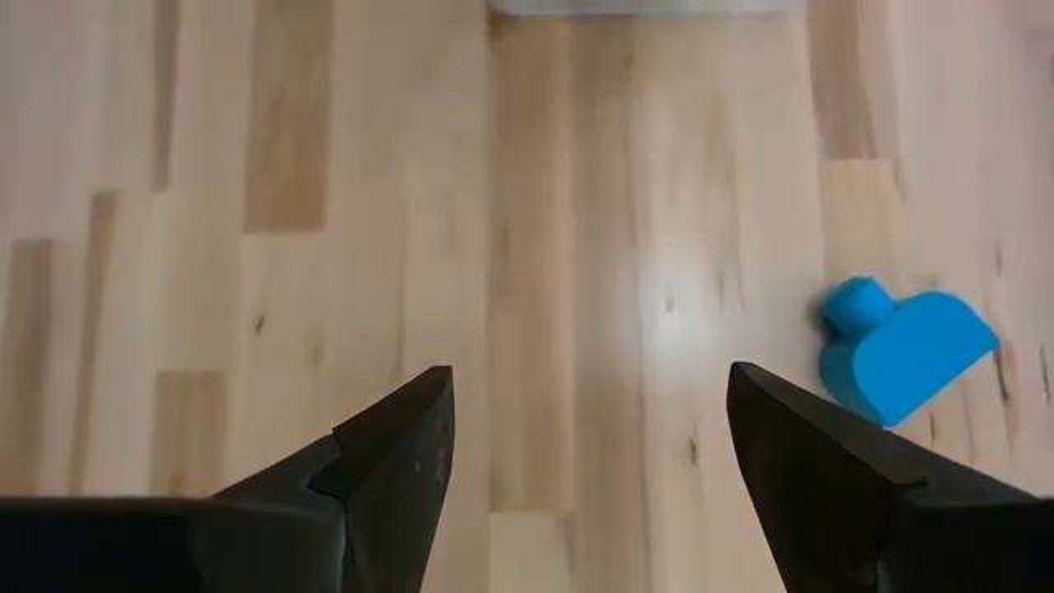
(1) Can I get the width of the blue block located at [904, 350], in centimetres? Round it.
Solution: Roughly 7 centimetres.
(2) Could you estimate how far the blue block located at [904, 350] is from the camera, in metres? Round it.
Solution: The blue block located at [904, 350] sits about 0.23 metres away.
